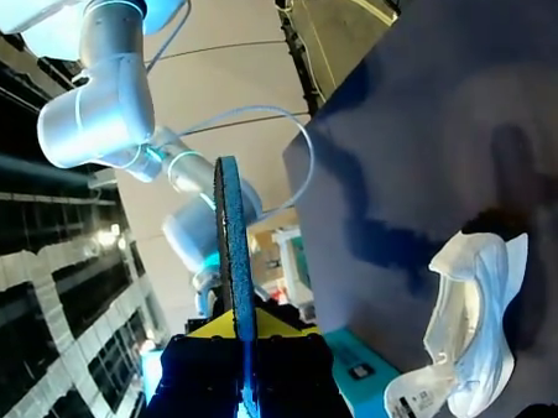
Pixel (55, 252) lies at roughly 4.43 m from the camera.
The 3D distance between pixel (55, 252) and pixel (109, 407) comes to 4.30 m.
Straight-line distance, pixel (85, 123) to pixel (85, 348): 7.01 m.
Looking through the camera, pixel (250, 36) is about 2.11 m away.
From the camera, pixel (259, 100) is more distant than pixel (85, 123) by 1.93 m.
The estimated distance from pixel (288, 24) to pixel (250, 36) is 0.45 m.
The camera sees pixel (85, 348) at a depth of 4.43 m.
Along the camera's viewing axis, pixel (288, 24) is 2.18 m out.
